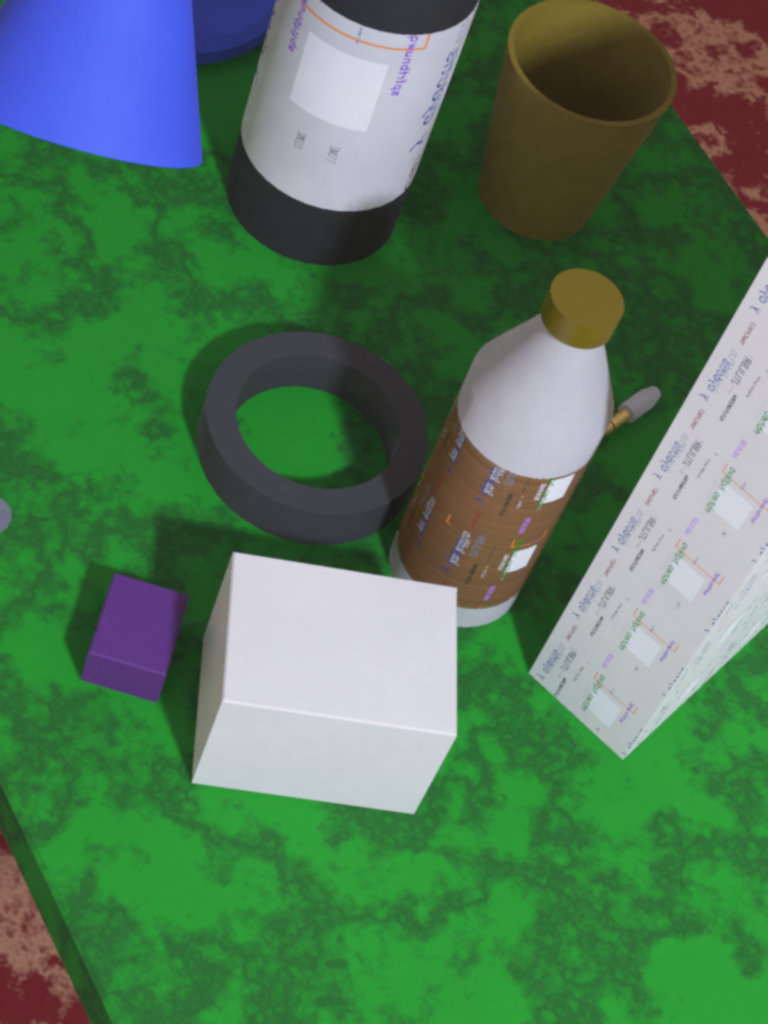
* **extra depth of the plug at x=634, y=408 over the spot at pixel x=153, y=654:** 163 millimetres
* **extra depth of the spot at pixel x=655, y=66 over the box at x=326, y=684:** 231 millimetres
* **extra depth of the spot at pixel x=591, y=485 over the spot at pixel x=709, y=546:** 196 millimetres
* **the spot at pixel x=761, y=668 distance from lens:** 1045 millimetres
